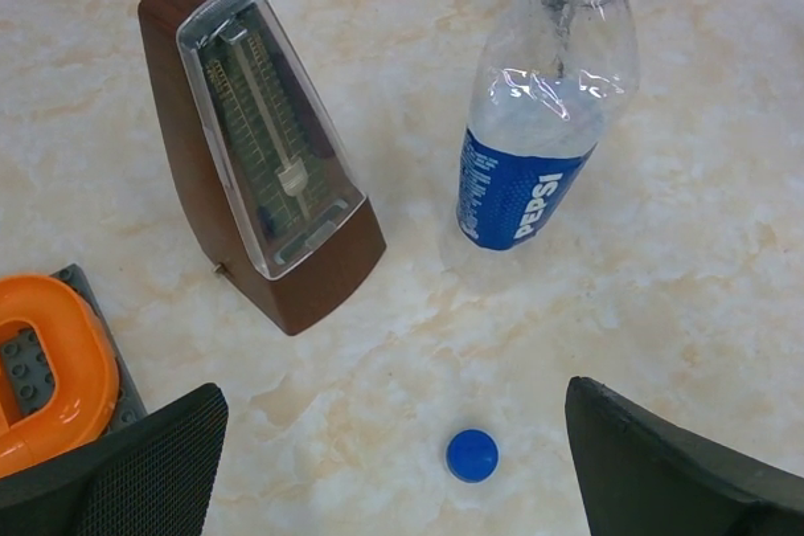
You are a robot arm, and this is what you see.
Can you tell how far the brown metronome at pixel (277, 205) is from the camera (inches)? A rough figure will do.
Roughly 11 inches.
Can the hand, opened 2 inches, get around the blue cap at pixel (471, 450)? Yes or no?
Yes.
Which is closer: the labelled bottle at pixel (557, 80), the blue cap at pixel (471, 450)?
The labelled bottle.
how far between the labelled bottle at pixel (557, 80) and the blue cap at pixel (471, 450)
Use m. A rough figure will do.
Roughly 0.20 metres.
